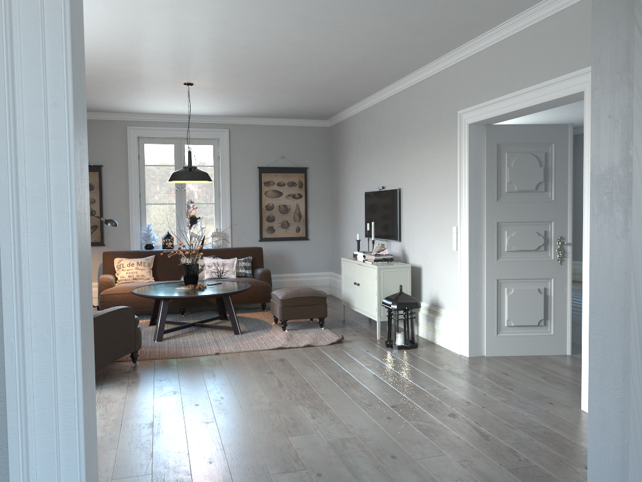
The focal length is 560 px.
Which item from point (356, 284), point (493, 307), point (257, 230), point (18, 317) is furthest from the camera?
point (257, 230)

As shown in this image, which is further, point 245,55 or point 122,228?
point 122,228

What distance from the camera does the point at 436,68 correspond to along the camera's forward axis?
17.6 feet

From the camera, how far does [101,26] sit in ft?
13.8

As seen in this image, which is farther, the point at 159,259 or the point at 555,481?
the point at 159,259

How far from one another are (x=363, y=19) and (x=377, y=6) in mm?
263

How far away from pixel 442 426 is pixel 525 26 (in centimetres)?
290

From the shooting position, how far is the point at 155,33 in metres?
4.39

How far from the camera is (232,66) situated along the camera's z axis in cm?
542

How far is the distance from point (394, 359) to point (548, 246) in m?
1.71

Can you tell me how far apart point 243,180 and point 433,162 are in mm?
3687

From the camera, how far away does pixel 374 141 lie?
7.01 metres

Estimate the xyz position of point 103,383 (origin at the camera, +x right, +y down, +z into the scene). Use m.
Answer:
(-1.70, 1.14, 4.35)

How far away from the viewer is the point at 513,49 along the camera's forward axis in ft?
14.0

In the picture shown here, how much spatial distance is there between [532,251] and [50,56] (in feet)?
15.1

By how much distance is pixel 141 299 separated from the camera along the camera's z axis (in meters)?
6.78

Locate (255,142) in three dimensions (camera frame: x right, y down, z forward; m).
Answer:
(-1.00, -1.44, 8.45)

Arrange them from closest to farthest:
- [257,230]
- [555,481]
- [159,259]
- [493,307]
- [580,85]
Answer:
1. [555,481]
2. [580,85]
3. [493,307]
4. [159,259]
5. [257,230]

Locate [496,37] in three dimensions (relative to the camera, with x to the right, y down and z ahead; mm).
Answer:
(1397, -1587, 4415)

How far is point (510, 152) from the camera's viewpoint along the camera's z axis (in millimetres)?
4916

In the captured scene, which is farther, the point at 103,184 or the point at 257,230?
the point at 257,230

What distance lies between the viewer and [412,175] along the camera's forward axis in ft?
19.7

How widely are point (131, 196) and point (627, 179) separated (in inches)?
288
